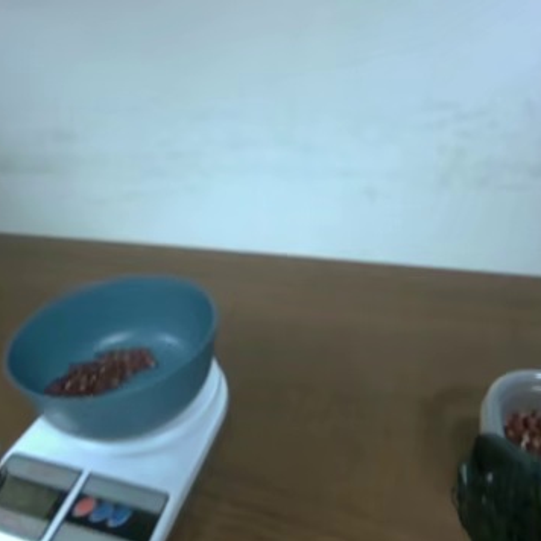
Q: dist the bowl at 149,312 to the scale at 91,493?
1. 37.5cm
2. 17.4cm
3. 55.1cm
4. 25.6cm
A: 2. 17.4cm
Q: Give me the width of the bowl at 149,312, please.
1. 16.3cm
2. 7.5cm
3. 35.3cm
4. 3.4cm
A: 1. 16.3cm
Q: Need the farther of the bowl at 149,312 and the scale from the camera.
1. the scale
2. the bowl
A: 2. the bowl
